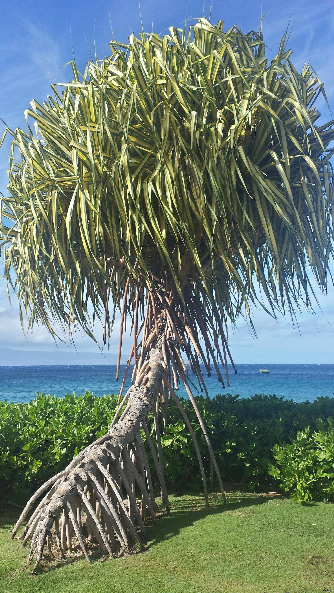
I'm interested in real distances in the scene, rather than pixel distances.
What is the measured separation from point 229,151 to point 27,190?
73.9 inches

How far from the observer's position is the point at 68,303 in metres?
4.45

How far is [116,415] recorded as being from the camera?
353 centimetres

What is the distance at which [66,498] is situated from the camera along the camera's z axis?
2578 millimetres

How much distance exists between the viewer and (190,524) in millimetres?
3150

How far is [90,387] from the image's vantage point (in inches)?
1355

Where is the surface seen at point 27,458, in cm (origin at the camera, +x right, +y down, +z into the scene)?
(-133, 156, 376)

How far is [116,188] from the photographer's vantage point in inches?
128

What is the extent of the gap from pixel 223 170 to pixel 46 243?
6.04 feet

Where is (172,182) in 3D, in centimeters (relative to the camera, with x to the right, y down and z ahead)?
(4, -92, 315)

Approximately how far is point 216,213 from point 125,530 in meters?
2.56

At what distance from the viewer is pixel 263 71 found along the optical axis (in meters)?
3.27

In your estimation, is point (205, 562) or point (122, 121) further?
point (122, 121)

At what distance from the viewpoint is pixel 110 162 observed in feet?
11.3

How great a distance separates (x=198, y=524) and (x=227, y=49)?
12.9 ft

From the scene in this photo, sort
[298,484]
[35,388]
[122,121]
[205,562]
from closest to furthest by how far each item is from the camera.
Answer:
[205,562] → [122,121] → [298,484] → [35,388]

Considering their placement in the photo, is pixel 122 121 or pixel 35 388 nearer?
pixel 122 121

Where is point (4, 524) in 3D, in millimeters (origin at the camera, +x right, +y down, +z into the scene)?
(-1454, 2037, 3502)

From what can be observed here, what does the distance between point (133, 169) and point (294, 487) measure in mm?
3284

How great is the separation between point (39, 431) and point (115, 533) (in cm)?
143

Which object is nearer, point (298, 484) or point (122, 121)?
point (122, 121)

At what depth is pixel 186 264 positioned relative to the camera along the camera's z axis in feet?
13.6

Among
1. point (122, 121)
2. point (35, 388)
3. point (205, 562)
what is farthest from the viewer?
point (35, 388)
